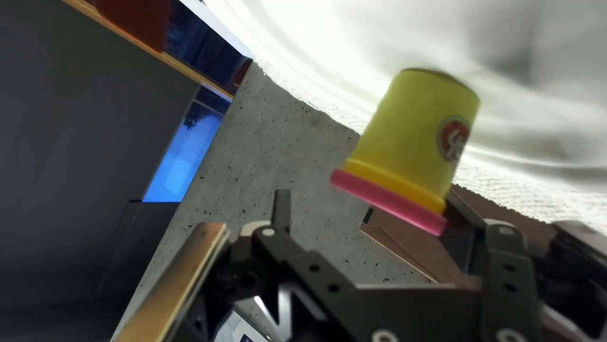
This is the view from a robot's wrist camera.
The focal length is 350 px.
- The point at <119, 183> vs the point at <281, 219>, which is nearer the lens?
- The point at <281, 219>.
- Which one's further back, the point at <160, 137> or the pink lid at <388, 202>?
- The point at <160, 137>.
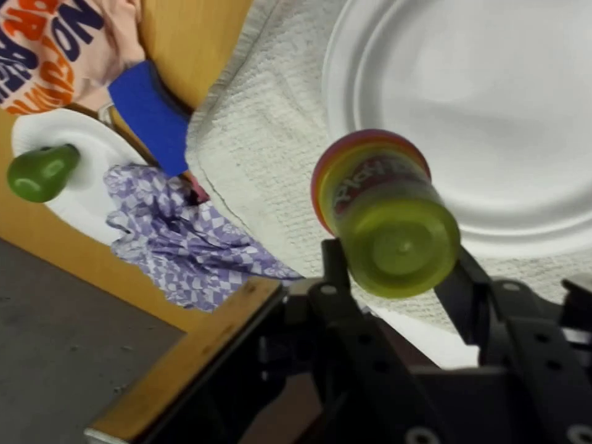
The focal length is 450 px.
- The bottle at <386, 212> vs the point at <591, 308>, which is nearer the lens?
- The point at <591, 308>.
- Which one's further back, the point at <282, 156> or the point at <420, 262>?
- The point at <282, 156>.
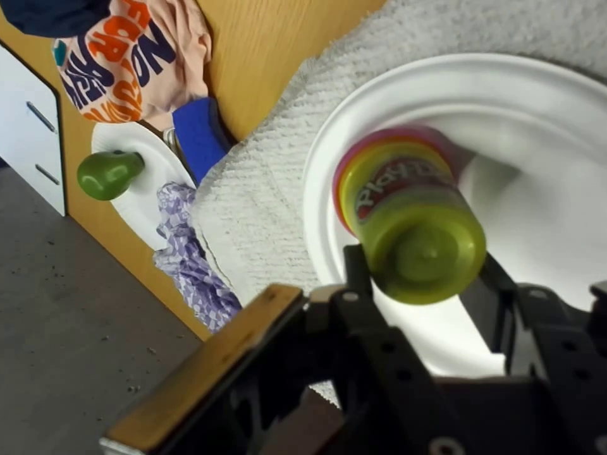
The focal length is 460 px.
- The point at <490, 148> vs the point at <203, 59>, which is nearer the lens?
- The point at <490, 148>.
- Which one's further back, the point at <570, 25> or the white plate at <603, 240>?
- The white plate at <603, 240>.
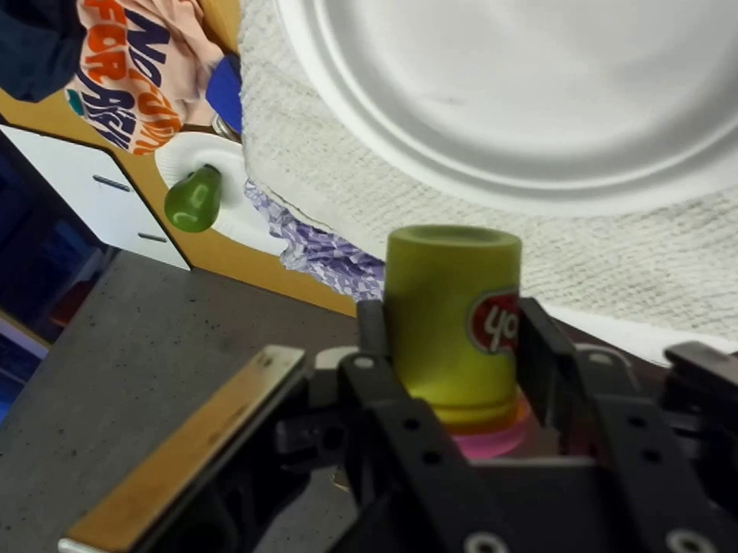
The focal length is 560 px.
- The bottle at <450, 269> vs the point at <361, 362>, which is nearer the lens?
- The point at <361, 362>.
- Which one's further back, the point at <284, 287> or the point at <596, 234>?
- The point at <284, 287>.
